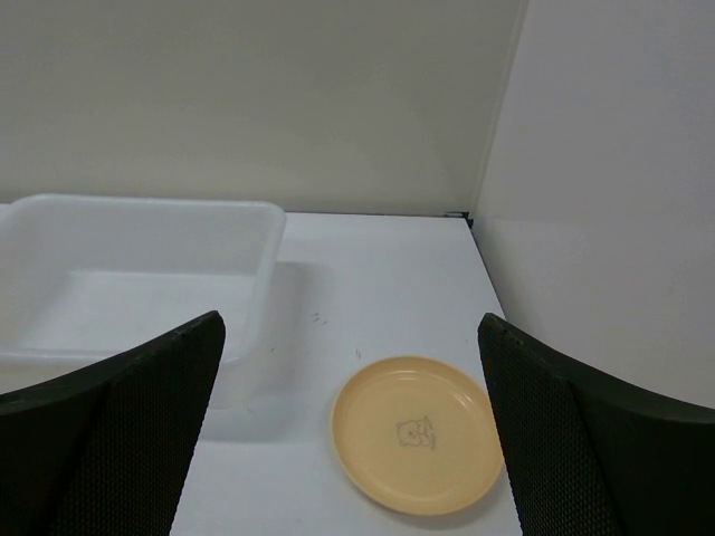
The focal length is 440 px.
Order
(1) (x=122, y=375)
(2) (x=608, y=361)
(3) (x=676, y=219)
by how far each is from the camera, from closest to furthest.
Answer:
(1) (x=122, y=375) → (3) (x=676, y=219) → (2) (x=608, y=361)

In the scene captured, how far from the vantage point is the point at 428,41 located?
71.3 centimetres

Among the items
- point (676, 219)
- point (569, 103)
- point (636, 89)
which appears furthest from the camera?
point (569, 103)

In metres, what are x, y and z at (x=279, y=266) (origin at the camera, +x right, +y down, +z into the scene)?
(-0.148, 0.002, 0.741)

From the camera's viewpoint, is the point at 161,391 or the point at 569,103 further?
the point at 569,103

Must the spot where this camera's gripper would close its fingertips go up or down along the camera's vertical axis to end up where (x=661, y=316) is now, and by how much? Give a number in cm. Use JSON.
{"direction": "down", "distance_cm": 2.9}

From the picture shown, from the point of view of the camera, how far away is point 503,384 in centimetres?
12.1

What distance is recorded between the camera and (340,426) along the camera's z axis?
0.515m

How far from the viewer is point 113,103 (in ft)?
2.465

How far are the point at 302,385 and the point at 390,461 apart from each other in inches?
5.77

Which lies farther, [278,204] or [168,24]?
[278,204]

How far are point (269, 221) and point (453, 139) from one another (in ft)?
1.283

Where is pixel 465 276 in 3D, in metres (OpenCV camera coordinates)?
(0.166, 0.020, 0.746)

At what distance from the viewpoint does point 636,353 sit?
0.436 meters

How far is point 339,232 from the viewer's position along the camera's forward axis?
0.830 metres

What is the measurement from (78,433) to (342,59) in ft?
2.455

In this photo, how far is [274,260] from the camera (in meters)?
0.563

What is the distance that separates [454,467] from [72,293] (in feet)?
1.962

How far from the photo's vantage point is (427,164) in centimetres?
85.8

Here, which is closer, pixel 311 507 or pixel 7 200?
pixel 311 507

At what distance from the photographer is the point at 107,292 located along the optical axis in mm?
664

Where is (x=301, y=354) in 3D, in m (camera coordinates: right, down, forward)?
(-0.091, 0.122, 0.599)

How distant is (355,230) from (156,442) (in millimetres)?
743

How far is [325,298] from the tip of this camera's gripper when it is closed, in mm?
542

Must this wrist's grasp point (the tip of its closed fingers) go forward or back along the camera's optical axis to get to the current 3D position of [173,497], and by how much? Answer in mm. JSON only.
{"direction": "back", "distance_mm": 38}

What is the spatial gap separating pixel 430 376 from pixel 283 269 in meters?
0.309

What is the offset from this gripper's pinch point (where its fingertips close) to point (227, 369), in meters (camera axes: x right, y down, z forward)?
(-0.133, 0.084, 0.284)
